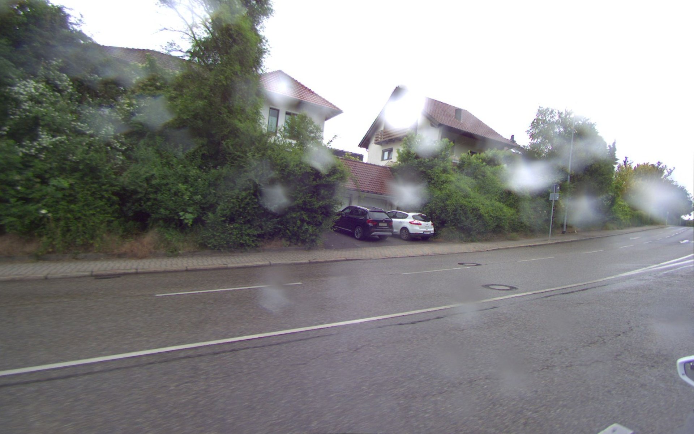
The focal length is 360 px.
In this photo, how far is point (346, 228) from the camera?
59.9 ft

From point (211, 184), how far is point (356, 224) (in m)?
7.28

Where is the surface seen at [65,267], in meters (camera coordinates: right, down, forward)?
(-7.31, 1.18, 9.14)

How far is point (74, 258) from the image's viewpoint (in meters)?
10.2

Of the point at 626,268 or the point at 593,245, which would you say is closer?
the point at 626,268

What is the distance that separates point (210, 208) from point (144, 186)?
2123mm

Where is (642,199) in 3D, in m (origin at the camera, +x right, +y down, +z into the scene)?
(49.91, -3.37, 60.75)

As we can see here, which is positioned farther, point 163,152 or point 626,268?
point 163,152

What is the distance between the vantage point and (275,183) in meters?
12.9

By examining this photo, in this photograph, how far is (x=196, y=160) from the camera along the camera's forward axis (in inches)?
496

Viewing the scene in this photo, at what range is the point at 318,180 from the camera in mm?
13469

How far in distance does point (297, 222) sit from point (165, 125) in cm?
605

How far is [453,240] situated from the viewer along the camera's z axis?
749 inches

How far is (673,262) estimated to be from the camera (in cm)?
1247

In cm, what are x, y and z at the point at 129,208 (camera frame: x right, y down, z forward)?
(-718, -35, 1160)

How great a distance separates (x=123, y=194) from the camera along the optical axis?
11.8 meters

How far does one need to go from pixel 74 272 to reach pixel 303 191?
729 cm

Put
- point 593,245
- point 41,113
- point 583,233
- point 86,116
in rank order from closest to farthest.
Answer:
point 41,113, point 86,116, point 593,245, point 583,233

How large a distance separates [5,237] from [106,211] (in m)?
2.38

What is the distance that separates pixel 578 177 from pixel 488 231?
548 inches

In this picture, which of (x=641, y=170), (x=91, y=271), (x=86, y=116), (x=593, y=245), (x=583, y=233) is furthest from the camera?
(x=641, y=170)

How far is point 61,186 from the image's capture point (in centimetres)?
989
